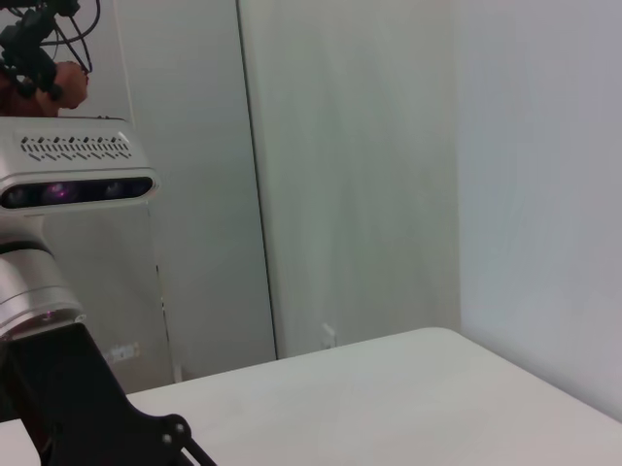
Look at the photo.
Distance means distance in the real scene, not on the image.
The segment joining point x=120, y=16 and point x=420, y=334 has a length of 164 cm.
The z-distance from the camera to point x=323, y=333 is 184 cm.
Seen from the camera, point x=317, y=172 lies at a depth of 167 cm.
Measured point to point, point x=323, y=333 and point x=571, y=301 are 130 cm apart.
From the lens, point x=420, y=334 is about 77 cm away.
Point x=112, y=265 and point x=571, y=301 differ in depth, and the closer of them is point x=571, y=301.
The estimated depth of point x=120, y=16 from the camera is 194 cm.
